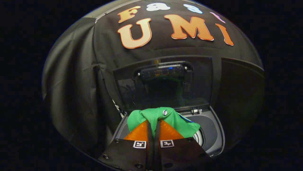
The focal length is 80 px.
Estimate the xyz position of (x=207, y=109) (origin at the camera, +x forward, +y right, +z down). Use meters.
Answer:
(0.273, 0.238, 0.105)

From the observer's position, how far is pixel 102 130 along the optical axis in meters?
0.57

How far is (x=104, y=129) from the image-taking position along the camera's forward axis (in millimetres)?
604

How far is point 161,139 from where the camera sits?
7.5 centimetres

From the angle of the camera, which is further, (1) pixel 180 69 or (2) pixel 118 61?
(2) pixel 118 61

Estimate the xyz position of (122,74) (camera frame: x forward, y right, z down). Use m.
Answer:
(0.280, -0.122, -0.065)

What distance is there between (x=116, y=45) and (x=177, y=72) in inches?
26.51

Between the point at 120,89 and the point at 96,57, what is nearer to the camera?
the point at 120,89

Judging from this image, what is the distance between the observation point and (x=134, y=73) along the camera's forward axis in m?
0.27

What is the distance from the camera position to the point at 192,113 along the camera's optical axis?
28.0 cm

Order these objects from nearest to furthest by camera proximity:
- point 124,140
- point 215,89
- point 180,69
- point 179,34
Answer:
point 124,140
point 180,69
point 179,34
point 215,89

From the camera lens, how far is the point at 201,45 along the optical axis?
0.42 m

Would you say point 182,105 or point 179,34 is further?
point 179,34

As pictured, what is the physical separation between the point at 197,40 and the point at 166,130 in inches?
25.96

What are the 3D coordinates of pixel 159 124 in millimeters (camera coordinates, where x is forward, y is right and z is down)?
(113, 10, 67)

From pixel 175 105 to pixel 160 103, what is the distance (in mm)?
65

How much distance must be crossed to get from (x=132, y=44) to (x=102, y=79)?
48.6 centimetres

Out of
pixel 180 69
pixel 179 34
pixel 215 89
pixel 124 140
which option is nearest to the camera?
pixel 124 140

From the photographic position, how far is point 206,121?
9.55 inches

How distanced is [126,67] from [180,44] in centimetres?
45.9

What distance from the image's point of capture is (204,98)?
0.896 feet

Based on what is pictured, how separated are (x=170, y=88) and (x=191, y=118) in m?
0.17

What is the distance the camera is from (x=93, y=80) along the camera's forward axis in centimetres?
59.1
